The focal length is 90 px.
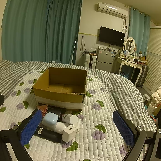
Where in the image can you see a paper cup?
[152, 108]

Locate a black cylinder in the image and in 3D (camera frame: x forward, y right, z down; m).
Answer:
(48, 134), at (0.239, -0.110, 0.188)

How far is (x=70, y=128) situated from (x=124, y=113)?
8.95 inches

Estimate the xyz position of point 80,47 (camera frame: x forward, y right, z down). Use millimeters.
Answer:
(2232, 17, -905)

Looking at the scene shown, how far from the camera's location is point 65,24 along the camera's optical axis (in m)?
1.959

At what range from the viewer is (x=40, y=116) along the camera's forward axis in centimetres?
9.6

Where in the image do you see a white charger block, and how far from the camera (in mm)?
(69, 133), 222 mm

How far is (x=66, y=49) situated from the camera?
2.296 m

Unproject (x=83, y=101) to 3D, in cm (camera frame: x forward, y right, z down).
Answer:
(32.8, 1.4, 8.4)

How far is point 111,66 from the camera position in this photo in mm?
2248

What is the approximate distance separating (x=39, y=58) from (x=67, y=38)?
0.954m

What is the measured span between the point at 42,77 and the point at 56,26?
225.8 cm

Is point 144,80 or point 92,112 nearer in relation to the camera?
point 92,112

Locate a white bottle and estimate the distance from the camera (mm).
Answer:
(70,118), 278 mm

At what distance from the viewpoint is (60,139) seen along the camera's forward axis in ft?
0.780

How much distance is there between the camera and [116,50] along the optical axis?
7.175 feet

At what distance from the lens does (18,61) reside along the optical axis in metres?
1.191

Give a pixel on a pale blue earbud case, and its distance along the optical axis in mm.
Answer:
(50, 118), 265 mm

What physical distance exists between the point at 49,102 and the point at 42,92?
54 mm

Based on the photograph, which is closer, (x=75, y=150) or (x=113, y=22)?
(x=75, y=150)

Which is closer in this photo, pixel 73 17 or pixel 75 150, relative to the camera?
pixel 75 150

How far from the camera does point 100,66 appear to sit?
2047 mm
